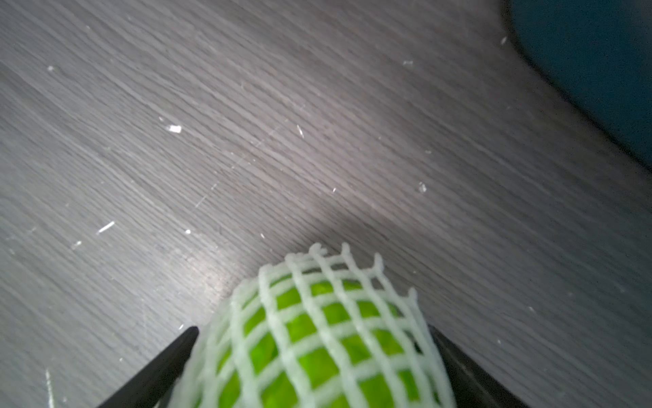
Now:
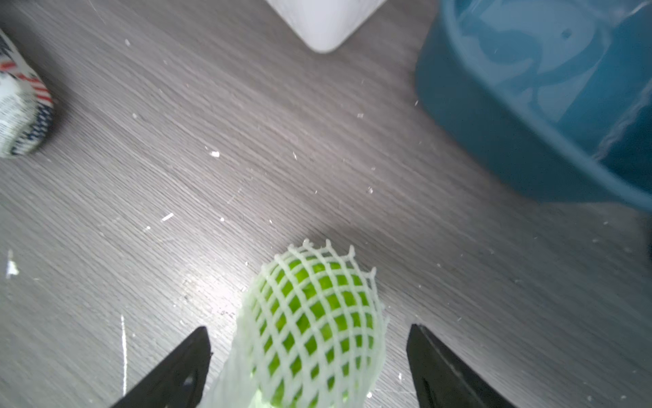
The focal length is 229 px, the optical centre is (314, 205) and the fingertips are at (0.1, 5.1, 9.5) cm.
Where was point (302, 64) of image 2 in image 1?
out of view
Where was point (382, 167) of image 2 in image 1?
[443, 150]
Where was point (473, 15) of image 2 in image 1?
out of view
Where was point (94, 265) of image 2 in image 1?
[3, 297]
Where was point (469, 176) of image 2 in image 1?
[591, 163]
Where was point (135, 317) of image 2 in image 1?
[65, 374]
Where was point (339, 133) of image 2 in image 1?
[372, 93]
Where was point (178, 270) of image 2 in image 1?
[125, 308]
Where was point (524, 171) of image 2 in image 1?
out of view
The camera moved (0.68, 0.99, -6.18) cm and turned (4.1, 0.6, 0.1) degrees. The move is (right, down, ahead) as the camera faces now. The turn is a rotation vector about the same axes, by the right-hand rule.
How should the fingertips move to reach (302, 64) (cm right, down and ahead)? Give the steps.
In image 1: out of view, so can't triangulate
Estimated depth ≈ 17.4 cm
Right of the camera ≈ -0.9 cm
Down from the camera ≈ -10.0 cm
From the fingertips = (right, down, depth) − fingertips = (-0.9, -10.0, 17.4) − (0.1, 5.1, 9.5) = (-1.0, -15.1, 7.9) cm
Is that point where the fingertips would close? no
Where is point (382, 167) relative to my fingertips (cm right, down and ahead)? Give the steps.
In image 1: (443, 150)
Lens distortion: small
Without the rotation = (443, 150) rotated by (-4.1, -0.6, -0.1) degrees = (438, 167)
Parallax in x = 438 − 382 = 56 px
Pixels from centre = 438 − 314 = 124 px
Depth = (focal length × move right − pixels from centre × move ahead) ÷ parallax = (229 × 0.68 − 124 × (-6.18)) ÷ 56 = (155.72 − (-766.32)) ÷ 56 = 922.04 ÷ 56 = 16.5 cm
Right of the camera ≈ 4.9 cm
Down from the camera ≈ -2.5 cm
From the fingertips = (right, down, depth) − fingertips = (4.9, -2.5, 16.5) − (0.1, 5.1, 9.5) = (4.8, -7.6, 7.0) cm
Is that point where the fingertips would close? no
